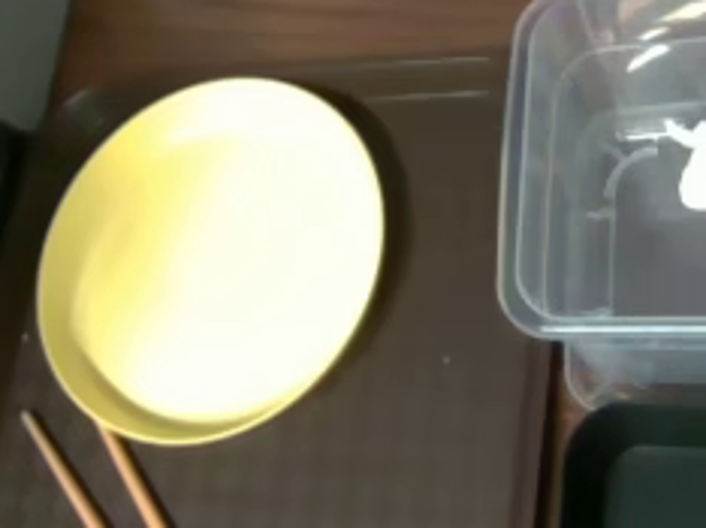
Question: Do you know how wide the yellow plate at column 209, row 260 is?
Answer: Around 0.187 m.

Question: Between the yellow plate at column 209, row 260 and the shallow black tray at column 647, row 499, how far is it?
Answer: Around 0.244 m.

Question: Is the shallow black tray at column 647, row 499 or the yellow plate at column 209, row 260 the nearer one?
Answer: The shallow black tray.

